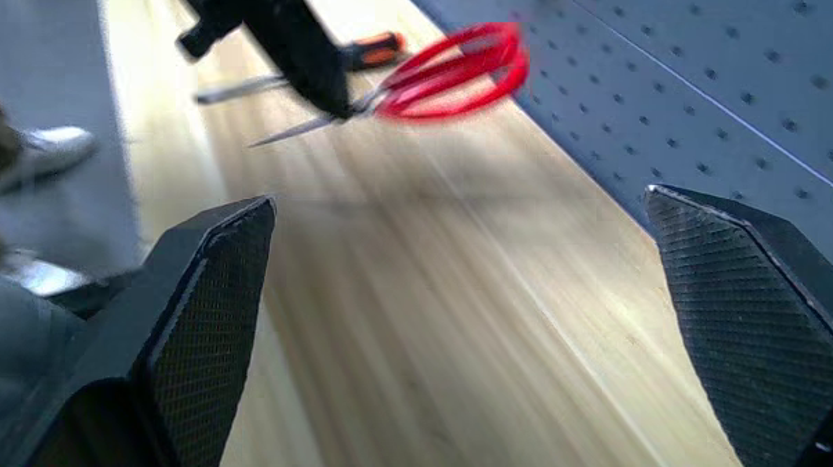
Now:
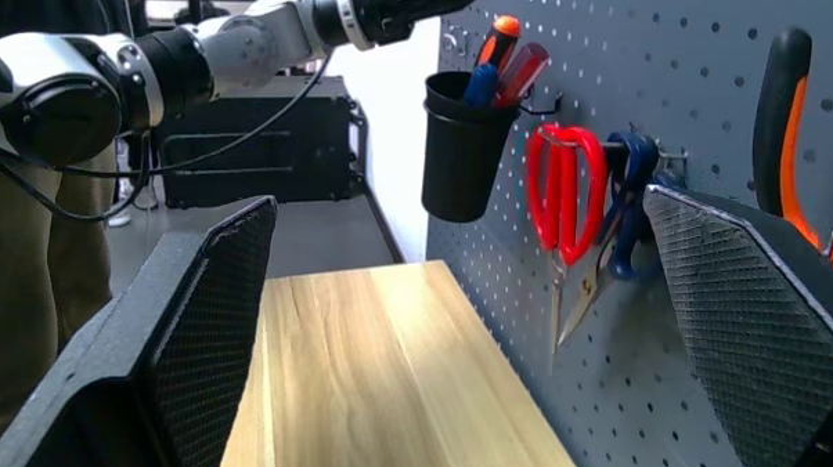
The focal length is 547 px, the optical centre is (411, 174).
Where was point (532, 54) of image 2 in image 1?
out of view
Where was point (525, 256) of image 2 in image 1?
out of view
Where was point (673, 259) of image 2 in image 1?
on the gripper
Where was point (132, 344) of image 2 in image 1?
on the gripper
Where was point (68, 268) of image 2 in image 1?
out of view
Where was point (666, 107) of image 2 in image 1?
out of view
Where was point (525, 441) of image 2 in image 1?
hidden
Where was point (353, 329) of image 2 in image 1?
hidden
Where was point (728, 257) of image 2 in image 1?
on the gripper
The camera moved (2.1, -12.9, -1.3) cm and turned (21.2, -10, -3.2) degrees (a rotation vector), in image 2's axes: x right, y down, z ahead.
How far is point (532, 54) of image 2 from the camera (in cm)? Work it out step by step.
In image 1: out of view, so can't triangulate
Estimated depth ≈ 38.8 cm
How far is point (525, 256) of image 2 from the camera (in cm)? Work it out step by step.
In image 1: out of view, so can't triangulate
Estimated depth ≈ 53.1 cm
